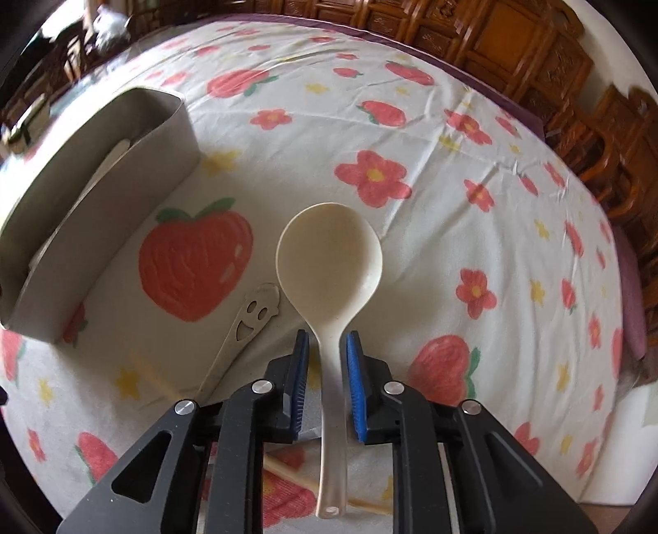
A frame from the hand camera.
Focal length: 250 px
Question: At what distance from the camera does the spot at pixel 194,326 appear? Use m.
Answer: 0.125 meters

Question: What's the distance from my viewpoint to the spot at pixel 453,130? Use m.
Answer: 0.221 meters

Question: So how far away from us is the spot at pixel 246,195 in this picture? Use m.
Answer: 0.157 meters

